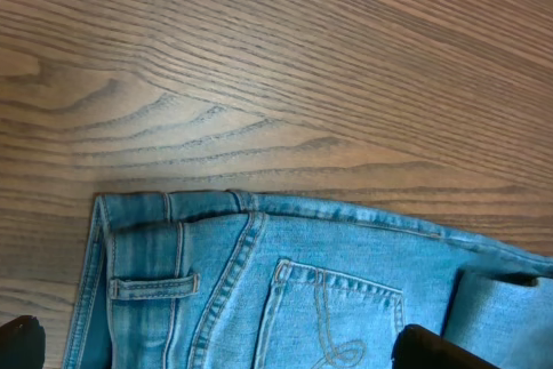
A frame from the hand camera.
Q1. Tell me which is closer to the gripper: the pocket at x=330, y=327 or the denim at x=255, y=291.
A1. denim

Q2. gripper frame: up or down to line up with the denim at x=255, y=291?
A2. down

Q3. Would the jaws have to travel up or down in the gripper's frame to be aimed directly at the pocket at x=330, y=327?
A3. down

